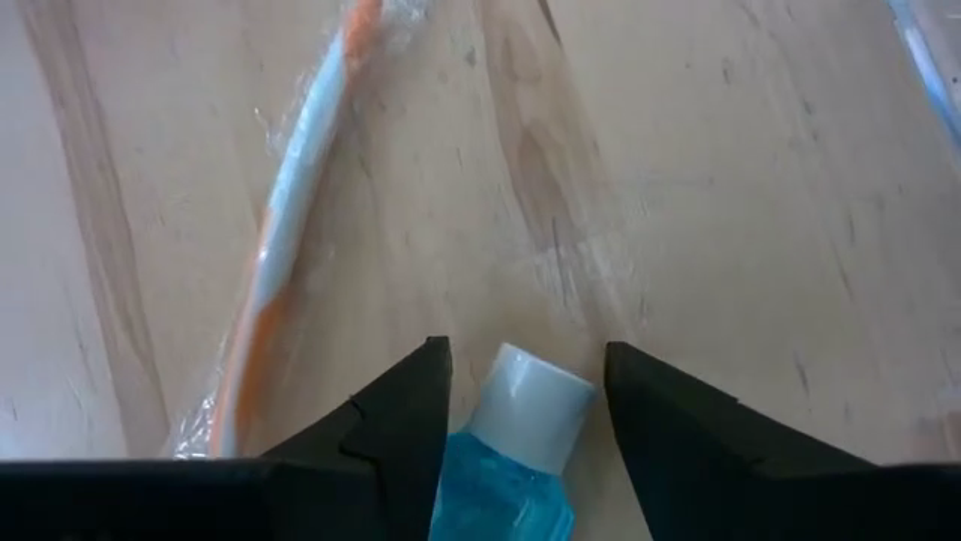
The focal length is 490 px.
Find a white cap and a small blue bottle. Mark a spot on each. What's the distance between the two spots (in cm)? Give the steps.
White cap: pixel (526, 423), depth ≈ 10.2 cm
Small blue bottle: pixel (502, 501), depth ≈ 10.2 cm
Offset in the image plane ≈ 1.7 cm
Depth offset = 10.2 - 10.2 = 0.0 cm
Distance = sqrt(offset in the image plane^2 + depth offset^2) = sqrt(1.7^2 + 0.0^2) = 1.7 cm
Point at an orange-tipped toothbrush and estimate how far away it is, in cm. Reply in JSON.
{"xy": [311, 137], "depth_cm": 11.5}
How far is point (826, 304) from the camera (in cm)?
11.4
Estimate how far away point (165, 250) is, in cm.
12.0
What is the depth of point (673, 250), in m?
0.116
